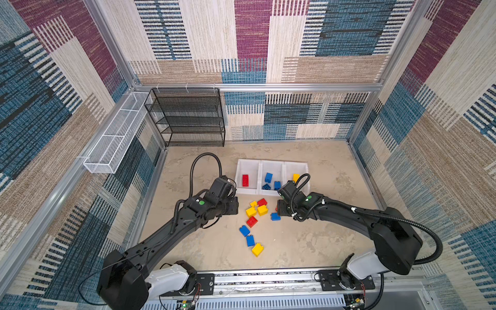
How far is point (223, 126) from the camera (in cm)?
112.6
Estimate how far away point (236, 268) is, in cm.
78.4
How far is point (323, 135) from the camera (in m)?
1.244
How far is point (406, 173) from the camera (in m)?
0.834
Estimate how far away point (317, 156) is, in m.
1.149
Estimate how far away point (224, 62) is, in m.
0.878
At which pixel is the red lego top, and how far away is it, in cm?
(262, 202), 95.7 cm
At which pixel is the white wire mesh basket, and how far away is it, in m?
(107, 157), 0.712 m
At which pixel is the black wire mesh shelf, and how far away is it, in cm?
(181, 117), 111.3 cm
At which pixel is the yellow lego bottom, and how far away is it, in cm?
(258, 249), 81.0 cm
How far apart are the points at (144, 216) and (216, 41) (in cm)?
88.8
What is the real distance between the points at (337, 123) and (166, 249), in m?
1.102
